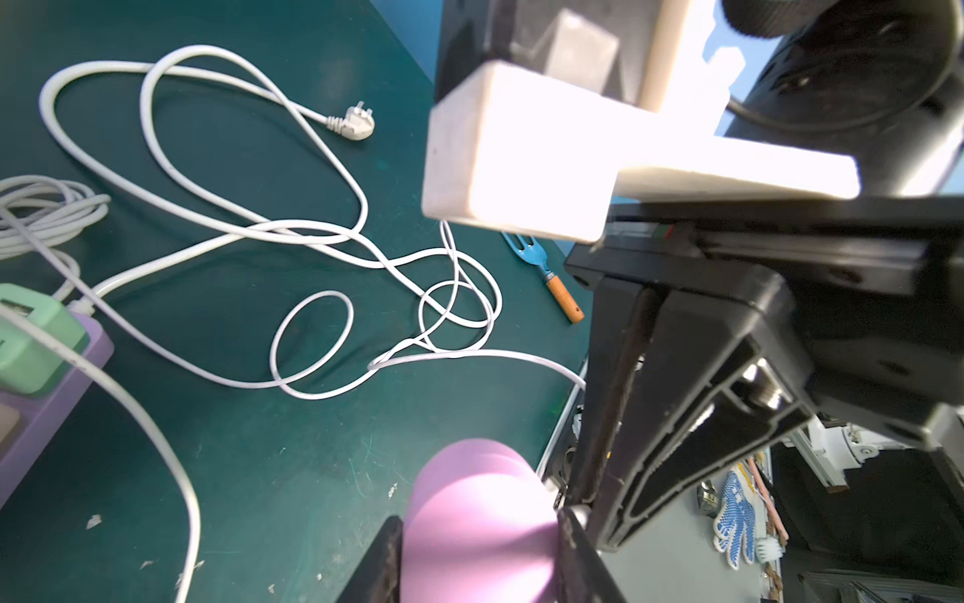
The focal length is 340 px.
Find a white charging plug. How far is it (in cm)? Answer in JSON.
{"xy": [356, 126], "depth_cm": 40.6}
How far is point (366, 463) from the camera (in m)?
0.298
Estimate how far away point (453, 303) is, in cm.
41.8
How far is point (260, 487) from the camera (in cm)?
25.0
